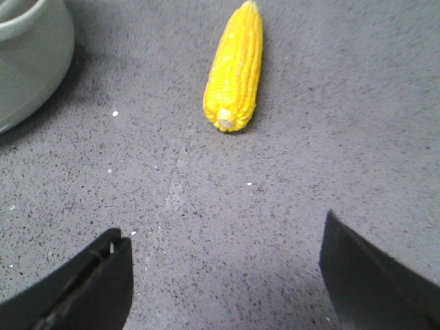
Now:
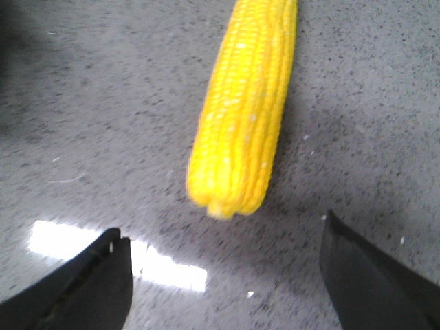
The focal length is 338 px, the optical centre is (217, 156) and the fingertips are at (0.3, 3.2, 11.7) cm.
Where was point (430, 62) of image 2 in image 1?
[348, 56]
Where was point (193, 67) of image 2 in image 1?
[203, 64]
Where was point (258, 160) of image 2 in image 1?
[246, 86]
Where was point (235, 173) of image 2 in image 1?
[232, 88]
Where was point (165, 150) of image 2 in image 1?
[187, 106]
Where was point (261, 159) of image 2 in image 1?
[248, 86]
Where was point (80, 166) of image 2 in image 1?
[132, 116]
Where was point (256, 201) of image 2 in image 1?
[246, 107]
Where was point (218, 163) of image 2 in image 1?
[222, 84]
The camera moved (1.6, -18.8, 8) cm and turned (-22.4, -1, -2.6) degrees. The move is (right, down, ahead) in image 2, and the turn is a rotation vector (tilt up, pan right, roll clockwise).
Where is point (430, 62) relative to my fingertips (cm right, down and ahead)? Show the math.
Match in image 1: (348, 56)
Lens distortion: small
With the camera's turn undone = (348, 56) rotated by (22.4, 1, 2.6) degrees = (395, -110)
Disparity in y = -110 - 62 = -172 px
Pixels from centre = -110 - 156 = -266 px
Depth = (focal length · move down - pixels from centre · move ahead) / disparity = (338 · (-18.8) - (-266) · 8) / (-172) = (-6354.4 - (-2128)) / (-172) = -4226.4 / (-172) = 24.6 cm
Right of the camera ≈ 15.3 cm
Down from the camera ≈ -6.8 cm
Offset = (right, down, depth) - fingertips = (15.3, -6.8, 24.6) - (0.3, 3.2, 11.7) = (15.0, -10.0, 12.9) cm
Between the fingers? no
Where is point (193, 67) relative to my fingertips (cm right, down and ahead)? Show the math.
Match in image 1: (203, 64)
Lens distortion: small
With the camera's turn undone = (203, 64) rotated by (22.4, 1, 2.6) degrees = (215, -105)
Disparity in y = -105 - 67 = -172 px
Pixels from centre = -105 - 156 = -261 px
Depth = (focal length · move down - pixels from centre · move ahead) / disparity = (338 · (-18.8) - (-261) · 8) / (-172) = (-6354.4 - (-2088)) / (-172) = -4266.4 / (-172) = 24.8 cm
Right of the camera = (x - centre x) · depth / focal length = (193 - 217) · 24.8 / 338 = -1.8 cm
Down from the camera = (y - centre y) · depth / focal length = (67 - 156) · 24.8 / 338 = -6.5 cm
Offset = (right, down, depth) - fingertips = (-1.8, -6.5, 24.8) - (0.3, 3.2, 11.7) = (-2.1, -9.7, 13.1) cm
Between the fingers? no
